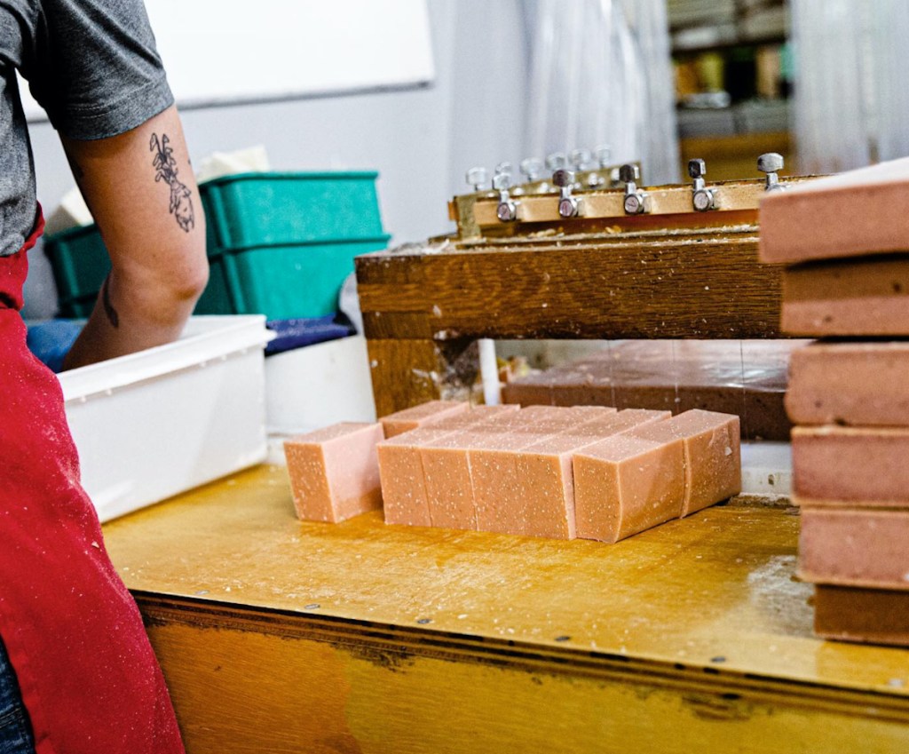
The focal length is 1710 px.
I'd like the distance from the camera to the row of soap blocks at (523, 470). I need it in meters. 1.23
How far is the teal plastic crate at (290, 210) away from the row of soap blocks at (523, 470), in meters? 0.57
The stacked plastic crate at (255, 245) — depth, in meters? 1.66
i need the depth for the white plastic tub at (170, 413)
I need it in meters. 1.43
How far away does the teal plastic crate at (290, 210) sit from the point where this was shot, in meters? 1.70
